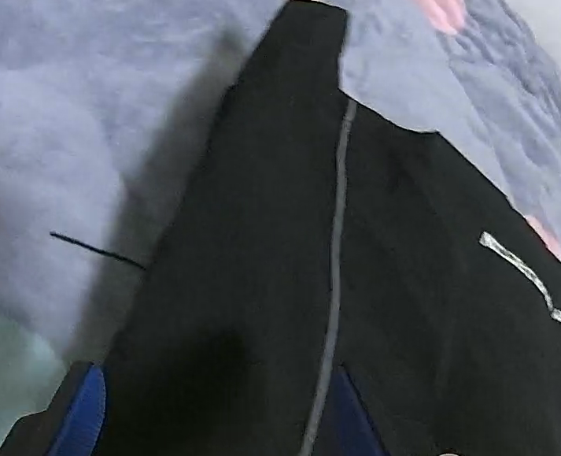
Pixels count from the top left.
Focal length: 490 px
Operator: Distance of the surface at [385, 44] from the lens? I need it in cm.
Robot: 43.2
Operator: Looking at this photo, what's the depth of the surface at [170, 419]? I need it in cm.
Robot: 16.3
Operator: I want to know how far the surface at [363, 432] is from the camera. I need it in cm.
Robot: 8.8
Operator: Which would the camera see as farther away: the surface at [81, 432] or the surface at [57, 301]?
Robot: surface at [57, 301]
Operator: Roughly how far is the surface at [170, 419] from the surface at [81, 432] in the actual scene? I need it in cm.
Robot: 7.9
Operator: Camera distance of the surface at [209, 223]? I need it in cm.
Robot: 19.4
